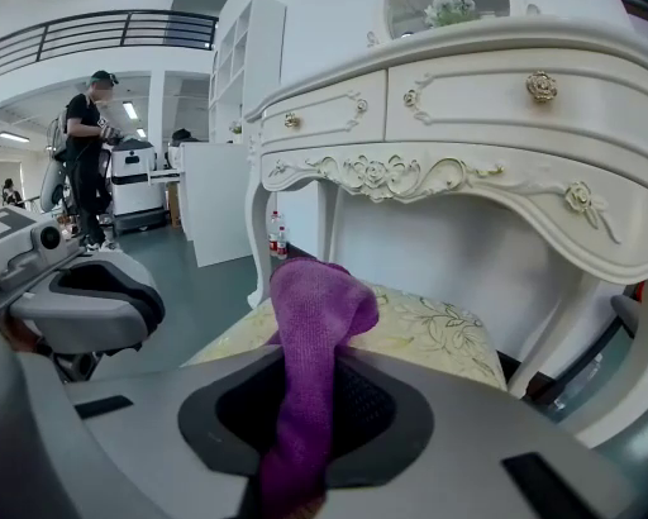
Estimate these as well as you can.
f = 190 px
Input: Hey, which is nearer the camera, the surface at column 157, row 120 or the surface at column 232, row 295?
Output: The surface at column 232, row 295.
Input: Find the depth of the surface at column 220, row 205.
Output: About 105.3 centimeters.
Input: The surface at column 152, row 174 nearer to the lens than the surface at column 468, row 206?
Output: No.
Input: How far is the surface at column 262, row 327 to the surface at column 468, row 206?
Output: About 64.8 centimeters.
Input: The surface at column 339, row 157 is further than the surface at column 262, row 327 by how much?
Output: About 15.0 centimeters.
